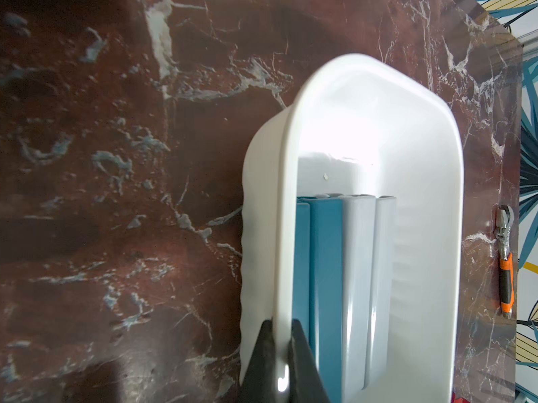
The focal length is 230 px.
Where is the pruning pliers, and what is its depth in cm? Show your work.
Position in the image: (503, 213)
Edges: (505, 205), (505, 315)
Size in the image = 315 - 205 = 110 px
Real size: about 19.5 cm
Distance from the camera = focal length * real size / size in the image = 230 * 19.5 / 110 = 40.8 cm
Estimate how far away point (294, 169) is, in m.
0.079
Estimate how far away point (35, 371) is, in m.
0.102
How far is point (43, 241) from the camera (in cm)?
10.3
